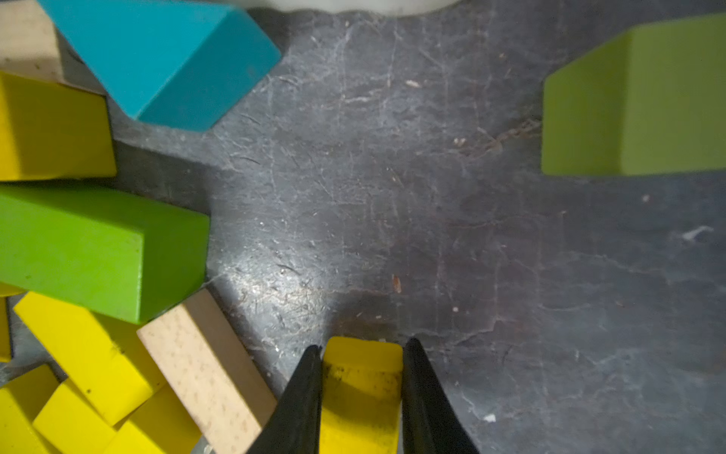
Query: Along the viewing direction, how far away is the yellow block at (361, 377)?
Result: 81 mm.
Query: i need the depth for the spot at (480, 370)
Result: 103 mm.
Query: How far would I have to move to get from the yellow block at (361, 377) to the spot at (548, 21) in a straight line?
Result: 121 mm.
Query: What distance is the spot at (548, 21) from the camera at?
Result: 80 mm.
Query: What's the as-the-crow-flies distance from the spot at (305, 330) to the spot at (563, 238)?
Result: 104 mm.
